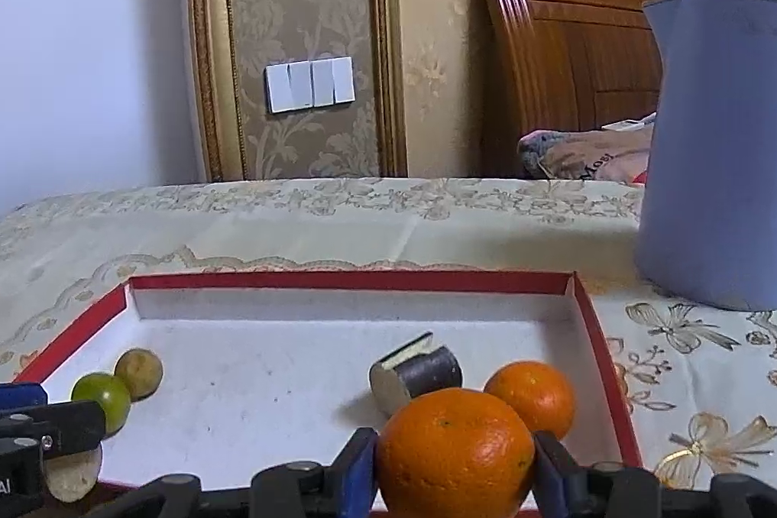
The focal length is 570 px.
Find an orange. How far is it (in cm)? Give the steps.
Location: (457, 468)
Opposite edges: (377, 454), (529, 479)
Size in pixels = √((529 − 377)² + (479 − 454)²) = 154 px
True size ≈ 3.5 cm
Distance from the camera = focal length × true size ÷ size in pixels = 570 × 3.5 ÷ 154 = 13.0 cm
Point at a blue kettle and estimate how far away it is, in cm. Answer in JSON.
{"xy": [738, 147], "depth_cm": 34.7}
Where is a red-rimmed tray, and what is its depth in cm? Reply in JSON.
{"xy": [597, 346], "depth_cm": 29.6}
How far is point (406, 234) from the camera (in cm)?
51.6
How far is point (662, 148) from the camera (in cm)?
40.0
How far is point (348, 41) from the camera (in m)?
1.010
